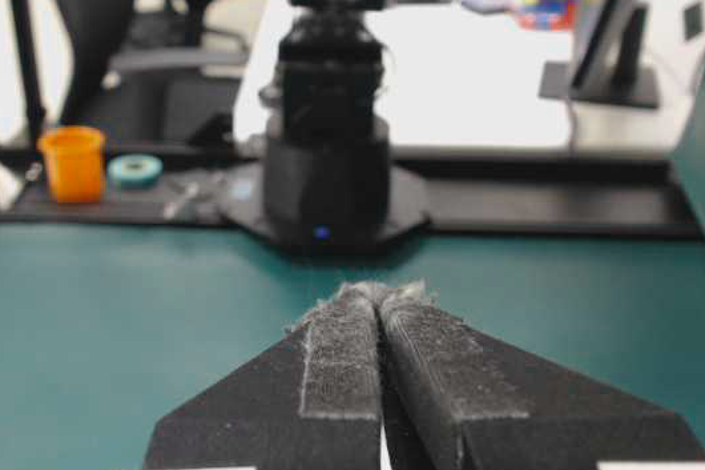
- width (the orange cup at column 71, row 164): 0.055 m
